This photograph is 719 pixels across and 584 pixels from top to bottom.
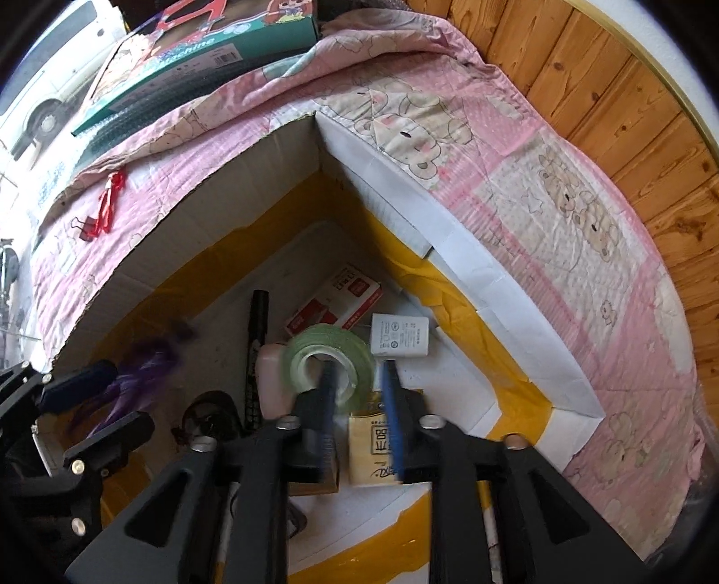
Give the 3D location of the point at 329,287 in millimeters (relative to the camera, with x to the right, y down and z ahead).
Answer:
(-20, -9, 210)

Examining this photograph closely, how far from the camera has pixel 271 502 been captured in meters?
0.05

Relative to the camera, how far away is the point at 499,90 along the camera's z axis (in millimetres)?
287

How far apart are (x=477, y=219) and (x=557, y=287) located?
0.366ft

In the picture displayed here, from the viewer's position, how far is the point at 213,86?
0.28 metres

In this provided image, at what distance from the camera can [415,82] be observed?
11.79 inches

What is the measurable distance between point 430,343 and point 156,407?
0.850 feet

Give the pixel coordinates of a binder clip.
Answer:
(83, 227)

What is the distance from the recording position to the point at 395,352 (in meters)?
0.20

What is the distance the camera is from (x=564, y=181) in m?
0.26

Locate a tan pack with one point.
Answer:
(372, 449)

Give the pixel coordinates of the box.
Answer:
[471,278]

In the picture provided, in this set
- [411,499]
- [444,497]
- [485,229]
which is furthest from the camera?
[485,229]

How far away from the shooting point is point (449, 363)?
21.4cm

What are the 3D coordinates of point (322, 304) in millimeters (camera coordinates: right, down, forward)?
(-25, 4, 206)

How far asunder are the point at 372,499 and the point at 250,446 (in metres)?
0.17

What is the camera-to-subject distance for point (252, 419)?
18.9 cm

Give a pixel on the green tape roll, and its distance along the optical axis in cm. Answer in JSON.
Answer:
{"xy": [330, 337], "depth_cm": 13.1}

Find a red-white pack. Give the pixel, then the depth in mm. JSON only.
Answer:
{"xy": [336, 300], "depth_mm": 206}

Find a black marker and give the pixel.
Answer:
[255,340]

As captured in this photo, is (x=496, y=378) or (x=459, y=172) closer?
(x=496, y=378)

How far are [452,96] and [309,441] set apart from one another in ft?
1.40

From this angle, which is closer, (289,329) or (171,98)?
(289,329)
